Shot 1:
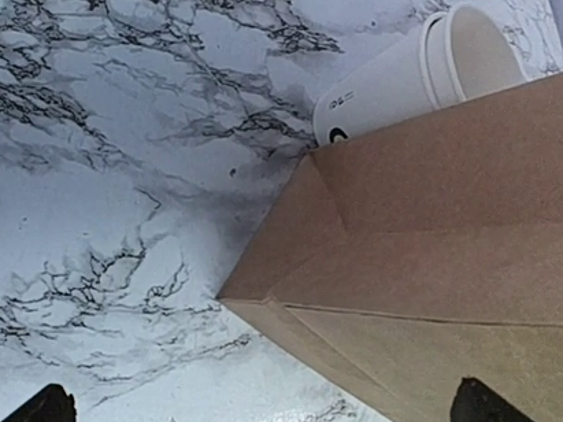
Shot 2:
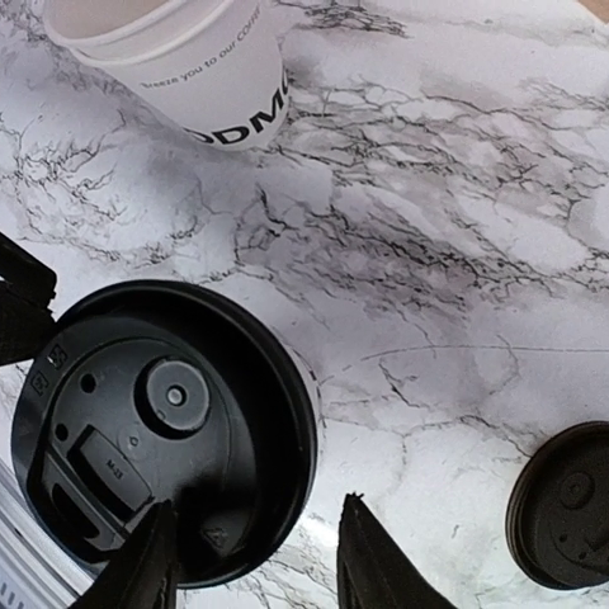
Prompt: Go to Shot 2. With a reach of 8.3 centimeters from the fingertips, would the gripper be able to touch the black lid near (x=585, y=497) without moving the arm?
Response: Nope.

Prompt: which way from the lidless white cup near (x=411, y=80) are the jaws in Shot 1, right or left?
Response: Left.

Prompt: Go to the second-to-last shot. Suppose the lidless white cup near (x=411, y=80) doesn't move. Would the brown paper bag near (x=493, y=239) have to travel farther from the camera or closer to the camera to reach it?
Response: Farther.

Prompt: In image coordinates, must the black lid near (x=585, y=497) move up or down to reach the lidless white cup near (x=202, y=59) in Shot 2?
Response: Up.

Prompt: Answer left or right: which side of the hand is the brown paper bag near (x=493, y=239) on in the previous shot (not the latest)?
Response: Right.

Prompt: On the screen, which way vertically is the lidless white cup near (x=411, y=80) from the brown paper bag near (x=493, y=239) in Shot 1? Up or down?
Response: Up.

